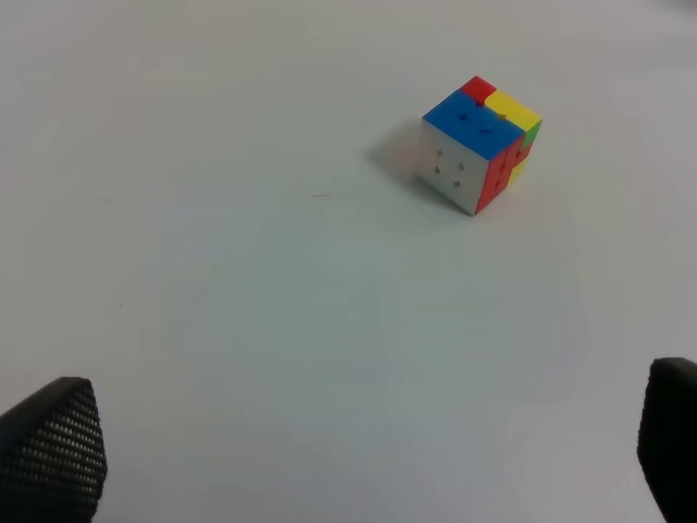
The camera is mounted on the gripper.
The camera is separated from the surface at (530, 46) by 0.54 metres.
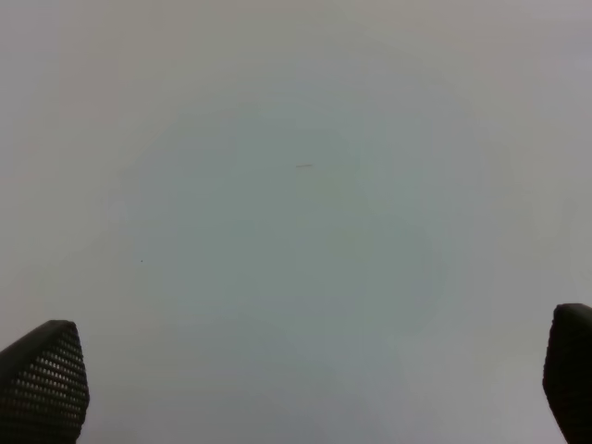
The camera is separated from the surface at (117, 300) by 0.39 metres.
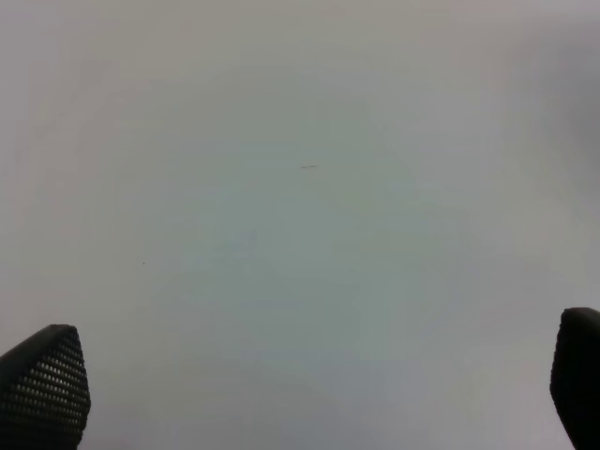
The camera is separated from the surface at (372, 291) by 0.40 metres.
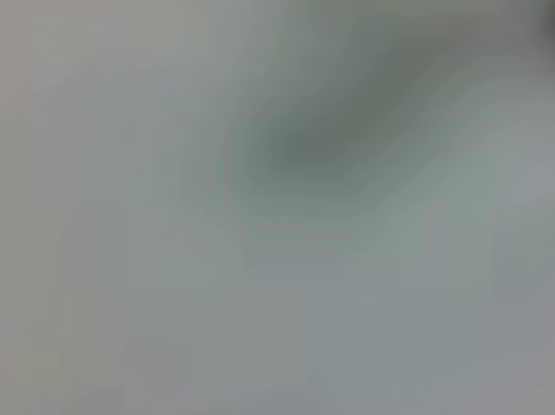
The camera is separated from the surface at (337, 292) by 0.40 metres.
